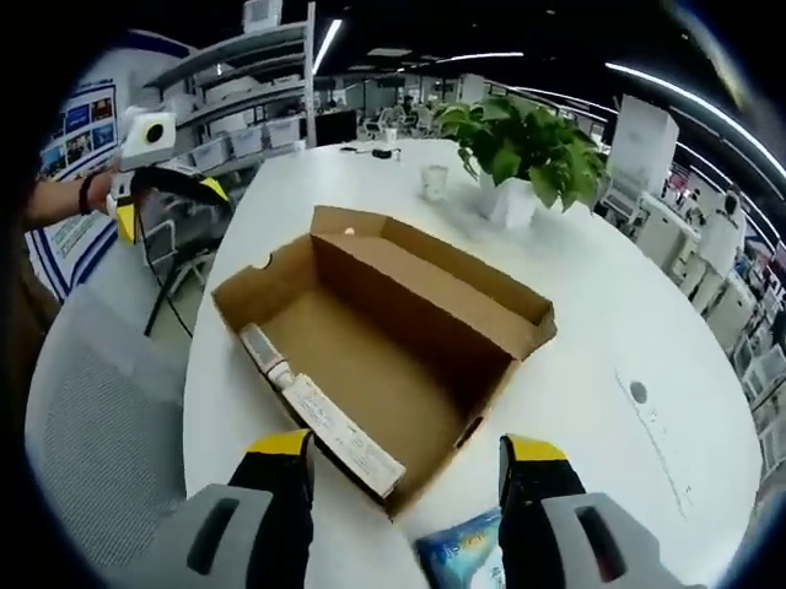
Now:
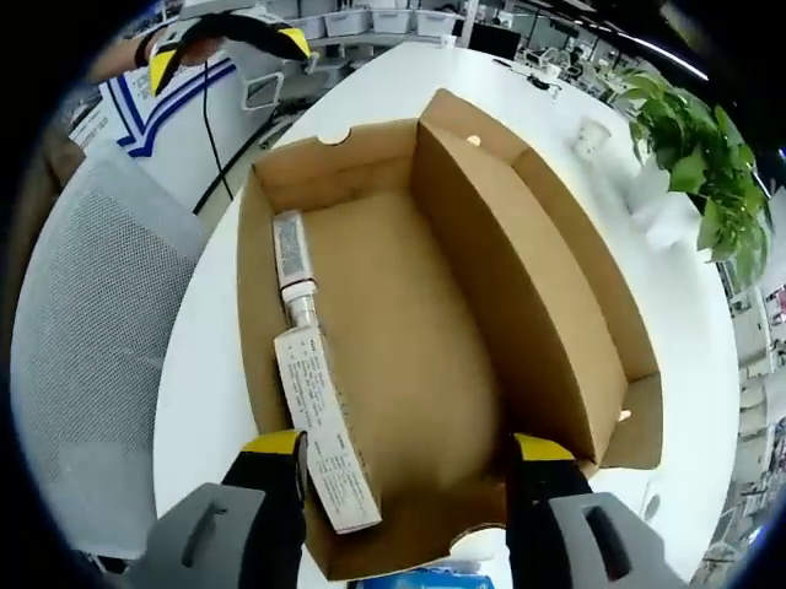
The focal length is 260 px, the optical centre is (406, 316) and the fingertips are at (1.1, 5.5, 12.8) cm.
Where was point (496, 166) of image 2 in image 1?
[372, 241]
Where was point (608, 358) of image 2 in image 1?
[512, 320]
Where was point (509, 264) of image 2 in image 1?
[414, 302]
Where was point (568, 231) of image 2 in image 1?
[444, 262]
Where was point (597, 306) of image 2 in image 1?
[489, 298]
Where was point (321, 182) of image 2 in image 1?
[263, 297]
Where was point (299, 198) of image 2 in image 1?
[251, 313]
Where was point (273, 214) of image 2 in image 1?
[235, 330]
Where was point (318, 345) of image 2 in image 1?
[312, 384]
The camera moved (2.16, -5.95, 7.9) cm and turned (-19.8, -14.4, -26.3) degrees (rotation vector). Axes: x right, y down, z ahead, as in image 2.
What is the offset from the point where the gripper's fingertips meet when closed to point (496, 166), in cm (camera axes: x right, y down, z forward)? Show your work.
Same point in image 1: (372, 241)
Lens distortion: too large to triangulate
Depth by eye: about 22.2 cm
Right of the camera: about 9.2 cm
Down from the camera: about -15.4 cm
From the fingertips = (right, down, depth) - fingertips = (9.2, -15.4, 22.2) - (1.1, 5.5, 12.8) = (8.1, -20.9, 9.4) cm
Between the fingers? no
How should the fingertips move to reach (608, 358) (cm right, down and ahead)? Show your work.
Same point in image 1: (512, 320)
Lens distortion: too large to triangulate
Depth by eye: about 16.8 cm
Right of the camera: about 17.0 cm
Down from the camera: about 3.6 cm
From the fingertips = (right, down, depth) - fingertips = (17.0, 3.6, 16.8) - (1.1, 5.5, 12.8) = (15.9, -1.9, 4.0) cm
Between the fingers? no
